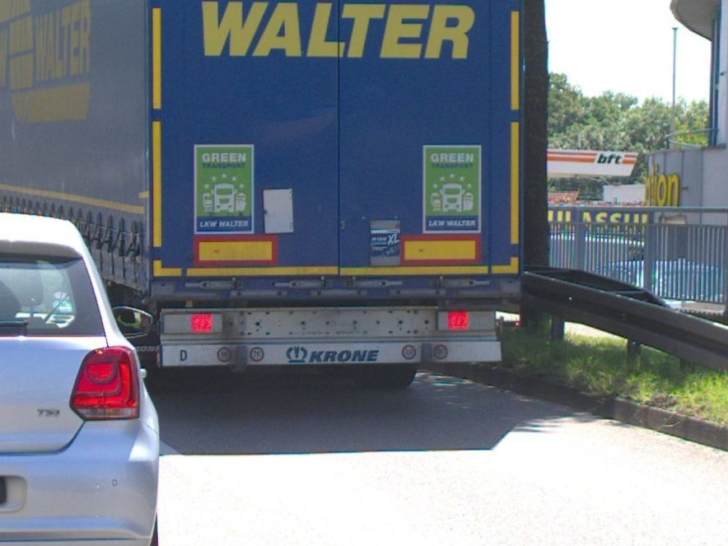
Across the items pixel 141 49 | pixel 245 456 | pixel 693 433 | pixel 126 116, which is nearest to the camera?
pixel 245 456

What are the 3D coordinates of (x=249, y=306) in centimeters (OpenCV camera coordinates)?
(-77, 23, 1896)

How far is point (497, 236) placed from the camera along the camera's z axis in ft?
62.0

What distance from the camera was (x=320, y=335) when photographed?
1883 centimetres

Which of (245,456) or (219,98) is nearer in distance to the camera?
(245,456)

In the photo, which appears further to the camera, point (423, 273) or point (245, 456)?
point (423, 273)

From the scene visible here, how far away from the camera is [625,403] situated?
1922 cm

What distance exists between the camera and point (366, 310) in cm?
2125

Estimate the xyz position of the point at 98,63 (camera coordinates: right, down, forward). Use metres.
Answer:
(-2.08, -1.63, 22.01)

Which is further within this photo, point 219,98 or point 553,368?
point 553,368

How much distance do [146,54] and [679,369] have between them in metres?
4.28

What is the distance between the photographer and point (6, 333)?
927 cm

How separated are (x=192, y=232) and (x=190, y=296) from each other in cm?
46

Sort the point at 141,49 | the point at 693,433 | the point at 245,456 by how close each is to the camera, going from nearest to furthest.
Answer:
the point at 245,456
the point at 693,433
the point at 141,49

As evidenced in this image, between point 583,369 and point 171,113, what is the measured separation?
442cm

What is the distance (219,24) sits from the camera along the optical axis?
1838cm

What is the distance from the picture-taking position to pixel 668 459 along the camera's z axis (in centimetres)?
1639

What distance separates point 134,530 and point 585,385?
11174 mm

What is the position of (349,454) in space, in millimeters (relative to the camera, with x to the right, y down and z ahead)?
(-86, 1065, 16752)

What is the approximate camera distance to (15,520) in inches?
363

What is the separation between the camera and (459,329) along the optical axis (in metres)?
19.1

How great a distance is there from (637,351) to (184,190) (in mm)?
5358

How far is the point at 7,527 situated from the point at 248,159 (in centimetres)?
945
